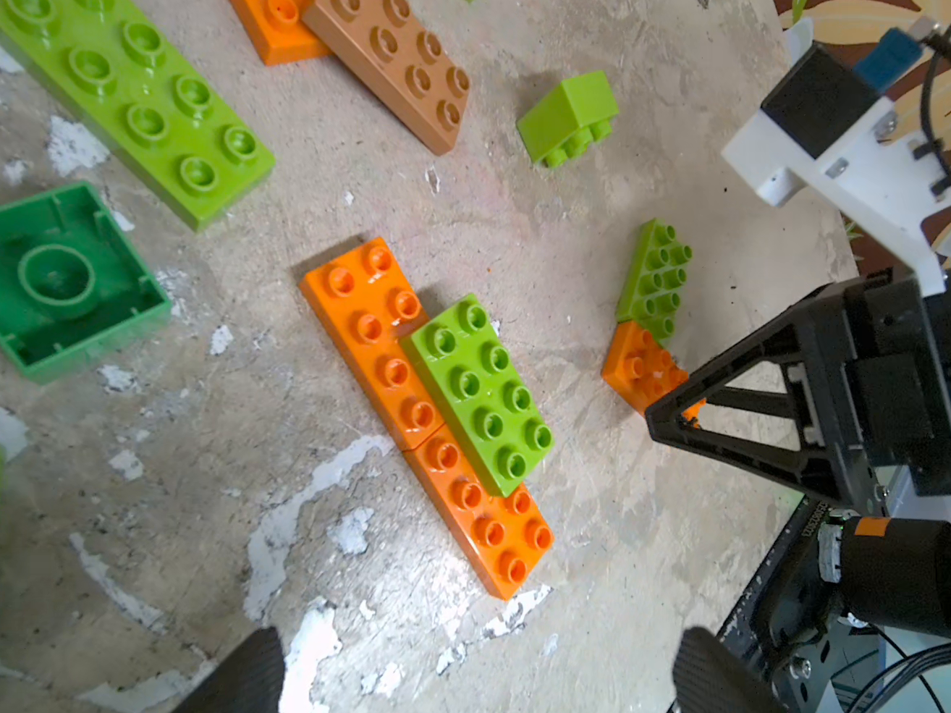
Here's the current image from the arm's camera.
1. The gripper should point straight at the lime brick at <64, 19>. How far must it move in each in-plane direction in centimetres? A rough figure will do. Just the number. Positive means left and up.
[11, 11]
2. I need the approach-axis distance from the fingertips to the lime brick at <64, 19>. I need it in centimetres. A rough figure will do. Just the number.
9
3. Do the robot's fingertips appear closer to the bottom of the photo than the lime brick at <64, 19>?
yes
